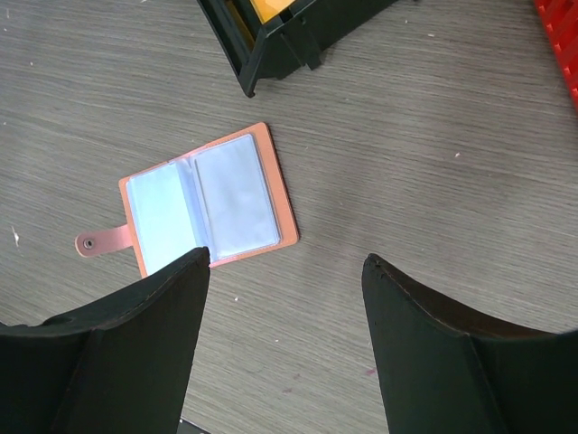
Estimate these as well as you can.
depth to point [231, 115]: 0.305 metres
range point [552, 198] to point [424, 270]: 0.097 metres
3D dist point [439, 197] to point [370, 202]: 0.049 metres
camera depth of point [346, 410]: 0.279 metres
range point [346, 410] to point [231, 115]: 0.260 metres
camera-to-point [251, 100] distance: 0.299 metres
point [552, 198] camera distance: 0.236 metres
